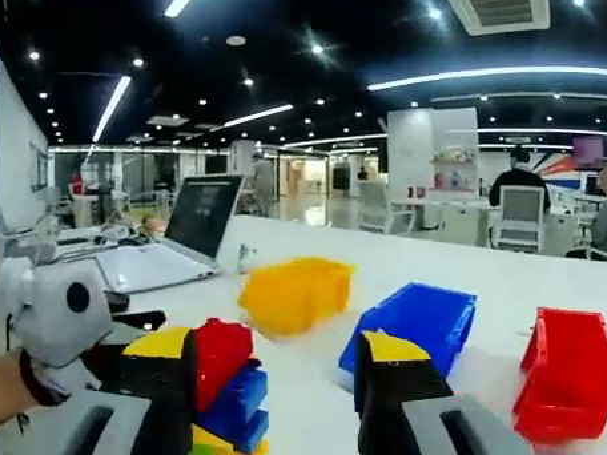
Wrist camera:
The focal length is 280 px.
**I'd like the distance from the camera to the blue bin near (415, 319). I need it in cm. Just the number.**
34.7

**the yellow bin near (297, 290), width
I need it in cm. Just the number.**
18.1

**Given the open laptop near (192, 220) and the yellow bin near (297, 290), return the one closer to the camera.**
yellow bin

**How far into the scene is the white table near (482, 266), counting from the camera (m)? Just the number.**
0.609

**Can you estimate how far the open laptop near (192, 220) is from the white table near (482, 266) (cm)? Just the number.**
84.3

